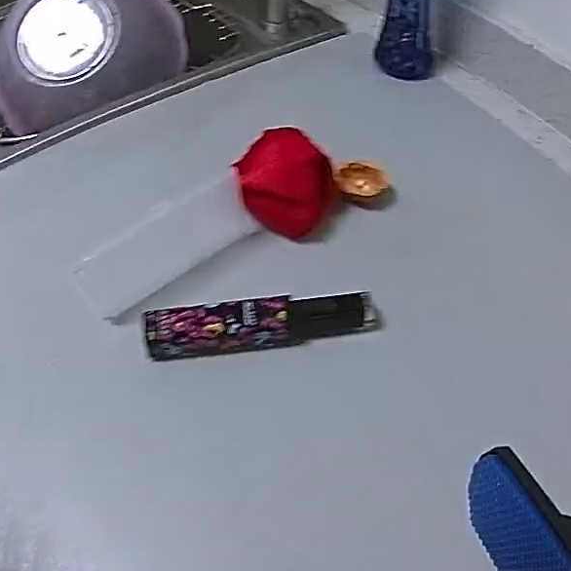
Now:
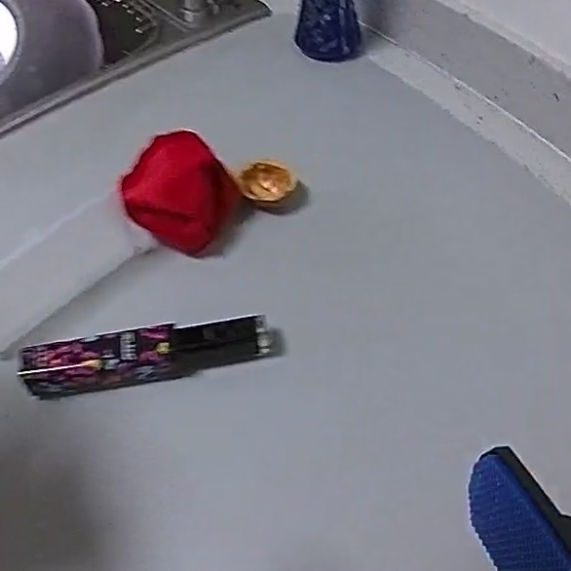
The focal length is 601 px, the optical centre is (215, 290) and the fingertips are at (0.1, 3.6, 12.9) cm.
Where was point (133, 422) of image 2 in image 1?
[247, 386]
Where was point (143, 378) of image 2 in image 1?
[260, 344]
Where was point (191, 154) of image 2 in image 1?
[299, 148]
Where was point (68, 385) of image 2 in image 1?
[189, 347]
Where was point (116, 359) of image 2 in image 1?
[238, 323]
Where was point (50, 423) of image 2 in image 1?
[162, 385]
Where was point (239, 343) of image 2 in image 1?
[347, 316]
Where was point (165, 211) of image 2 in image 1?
[279, 196]
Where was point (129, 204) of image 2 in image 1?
[246, 187]
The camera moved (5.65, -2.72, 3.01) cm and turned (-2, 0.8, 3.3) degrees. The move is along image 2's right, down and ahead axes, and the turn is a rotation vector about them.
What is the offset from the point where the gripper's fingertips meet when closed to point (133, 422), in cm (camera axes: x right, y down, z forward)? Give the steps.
Match in image 1: (247, 386)
Lens distortion: small
With the camera's turn undone = (247, 386) rotated by (2, -0.8, -3.3) degrees = (243, 363)
Parallax in x = 243 - 133 = 110 px
Pixels from centre = 243 - 215 = 28 px
Depth = (focal length * move right - pixels from centre * move ahead) / parallax = (601 * 5.65 - 28 * 3.01) / 110 = (3395.65 - 84.28) / 110 = 3311.37 / 110 = 30.1 cm
Right of the camera ~ -4.2 cm
Down from the camera ~ 6.8 cm
Offset = (right, down, depth) - fingertips = (-4.2, 6.8, 30.1) - (0.1, 3.6, 12.9) = (-4.3, 3.2, 17.2) cm
Between the fingers? no
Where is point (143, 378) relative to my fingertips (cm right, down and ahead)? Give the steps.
Match in image 1: (260, 344)
Lens distortion: small
With the camera's turn undone = (260, 344) rotated by (2, -0.8, -3.3) degrees = (254, 320)
Parallax in x = 254 - 143 = 111 px
Pixels from centre = 254 - 215 = 39 px
Depth = (focal length * move right - pixels from centre * move ahead) / parallax = (601 * 5.65 - 39 * 3.01) / 111 = (3395.65 - 117.39) / 111 = 3278.26 / 111 = 29.5 cm
Right of the camera = (x - centre x) * depth / focal length = (143 - 215) * 29.5 / 601 = -3.5 cm
Down from the camera = (y - centre y) * depth / focal length = (378 - 290) * 29.5 / 601 = 4.3 cm
Offset = (right, down, depth) - fingertips = (-3.5, 4.3, 29.5) - (0.1, 3.6, 12.9) = (-3.6, 0.7, 16.6) cm
Between the fingers? no
